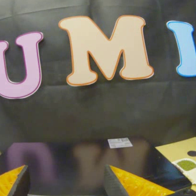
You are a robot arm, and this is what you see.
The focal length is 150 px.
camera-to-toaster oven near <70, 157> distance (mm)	261
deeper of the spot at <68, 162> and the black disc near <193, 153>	black disc near <193, 153>
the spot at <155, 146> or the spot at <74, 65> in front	spot at <74, 65>
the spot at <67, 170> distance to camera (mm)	218
